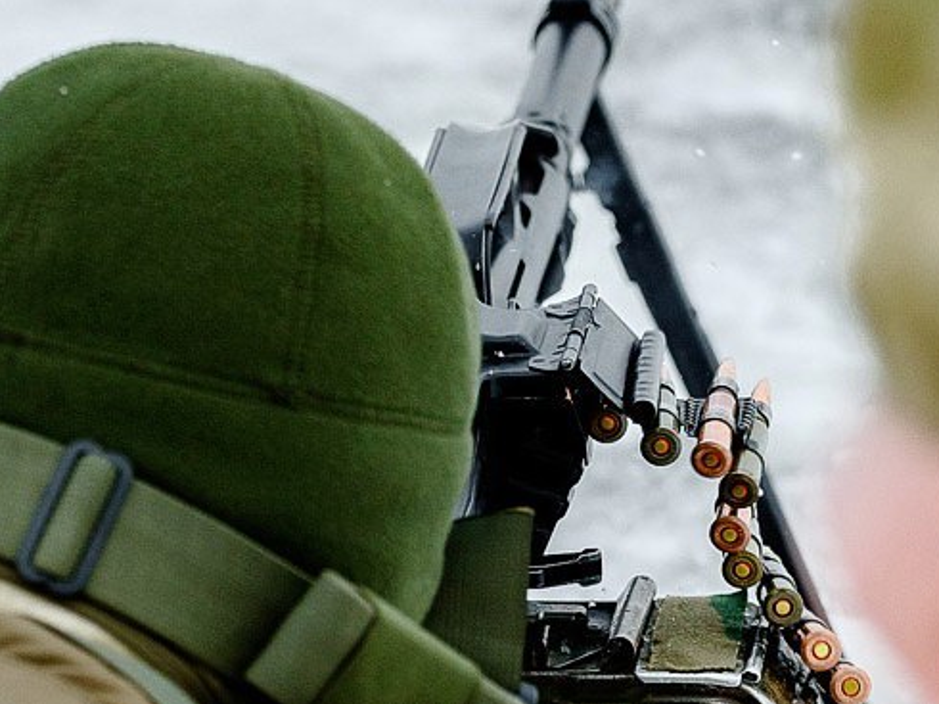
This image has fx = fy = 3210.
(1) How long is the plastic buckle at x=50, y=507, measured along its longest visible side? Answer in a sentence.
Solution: Physically, the plastic buckle at x=50, y=507 is about 4.9 centimetres in length.
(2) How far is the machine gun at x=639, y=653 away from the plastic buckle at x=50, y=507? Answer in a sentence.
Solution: A string stretched from the machine gun at x=639, y=653 to the plastic buckle at x=50, y=507 would measure 57.0 centimetres.
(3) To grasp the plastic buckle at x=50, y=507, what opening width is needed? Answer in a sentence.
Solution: For the plastic buckle at x=50, y=507, the width is 2.5 centimetres.
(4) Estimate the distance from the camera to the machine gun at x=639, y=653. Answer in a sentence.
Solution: The distance between the camera and the machine gun at x=639, y=653 comes out to 156.3 centimetres.
